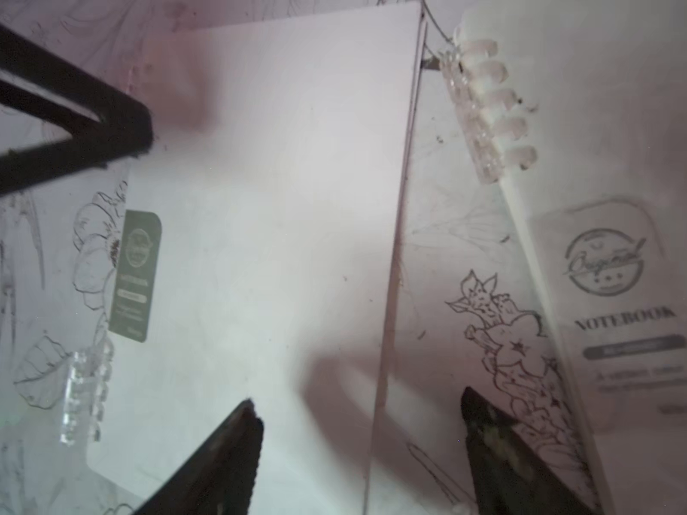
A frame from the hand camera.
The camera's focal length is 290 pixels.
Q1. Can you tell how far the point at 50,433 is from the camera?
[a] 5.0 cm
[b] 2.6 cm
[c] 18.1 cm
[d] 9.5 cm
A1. c

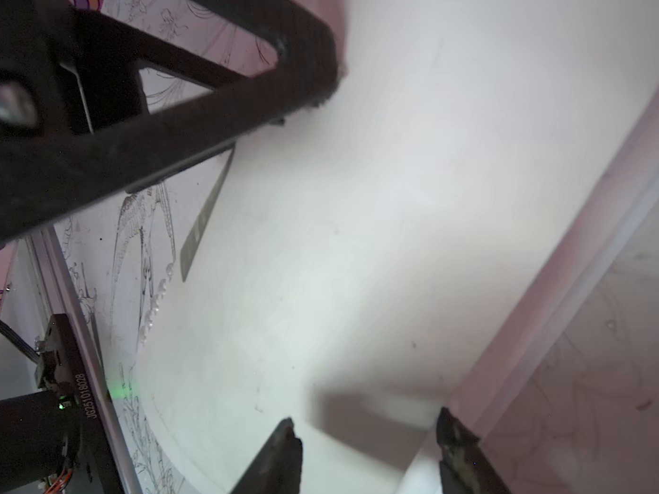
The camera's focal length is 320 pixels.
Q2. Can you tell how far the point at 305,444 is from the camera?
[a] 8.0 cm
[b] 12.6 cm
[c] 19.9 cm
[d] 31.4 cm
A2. b

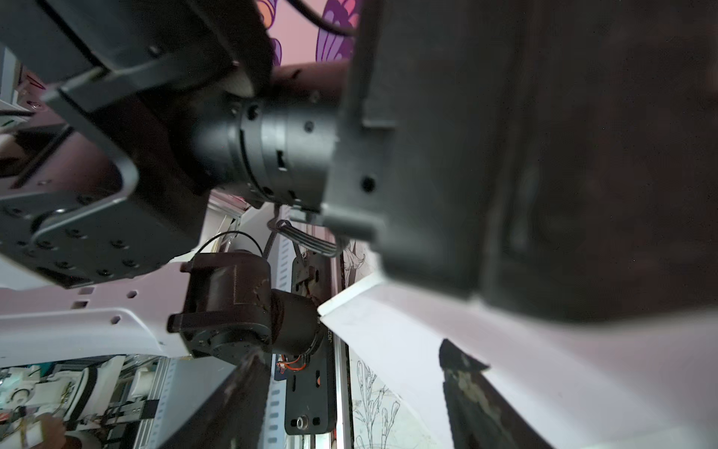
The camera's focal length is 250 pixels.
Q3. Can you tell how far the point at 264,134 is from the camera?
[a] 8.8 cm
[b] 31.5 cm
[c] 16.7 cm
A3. a

